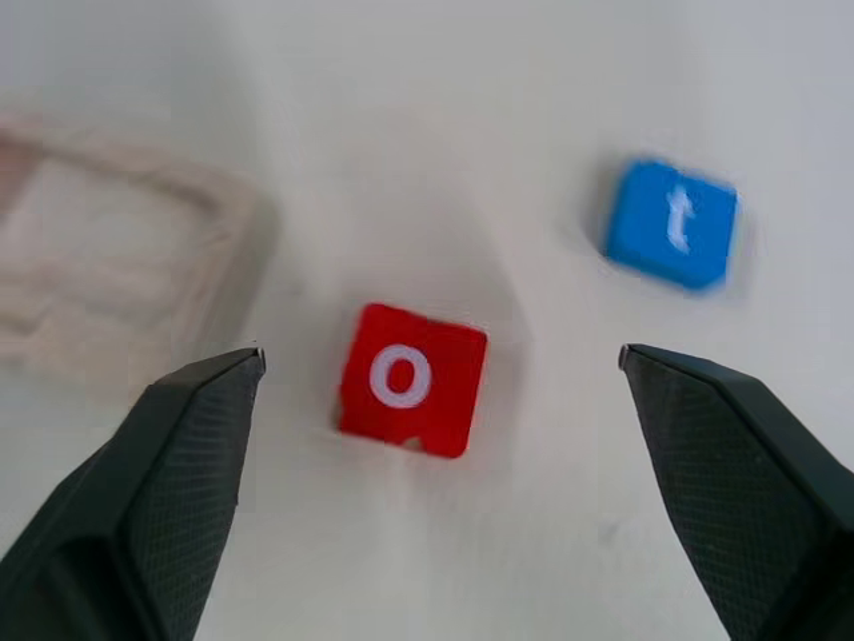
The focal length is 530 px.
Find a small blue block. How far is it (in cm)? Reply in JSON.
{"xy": [674, 219], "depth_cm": 14.4}
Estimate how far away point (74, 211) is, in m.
0.138
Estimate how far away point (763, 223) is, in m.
0.152
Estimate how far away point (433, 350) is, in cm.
12.9
